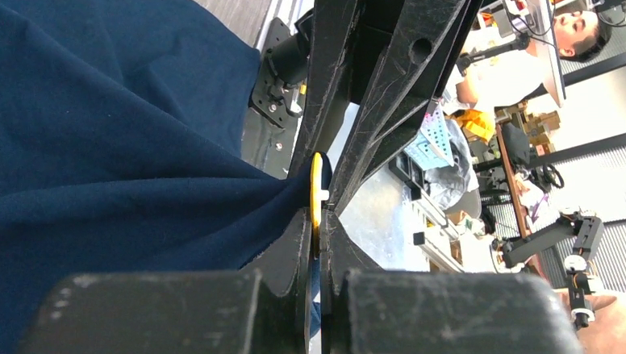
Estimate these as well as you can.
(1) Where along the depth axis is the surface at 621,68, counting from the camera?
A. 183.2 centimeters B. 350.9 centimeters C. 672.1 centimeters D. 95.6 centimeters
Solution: B. 350.9 centimeters
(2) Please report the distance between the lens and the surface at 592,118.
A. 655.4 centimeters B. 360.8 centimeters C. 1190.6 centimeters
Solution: B. 360.8 centimeters
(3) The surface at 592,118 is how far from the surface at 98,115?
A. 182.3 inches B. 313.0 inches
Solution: A. 182.3 inches
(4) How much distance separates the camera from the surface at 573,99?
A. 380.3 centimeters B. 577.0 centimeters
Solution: A. 380.3 centimeters
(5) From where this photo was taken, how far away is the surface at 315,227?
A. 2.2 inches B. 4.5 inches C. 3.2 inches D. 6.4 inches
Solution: B. 4.5 inches
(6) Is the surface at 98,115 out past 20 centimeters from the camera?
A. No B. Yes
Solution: B. Yes
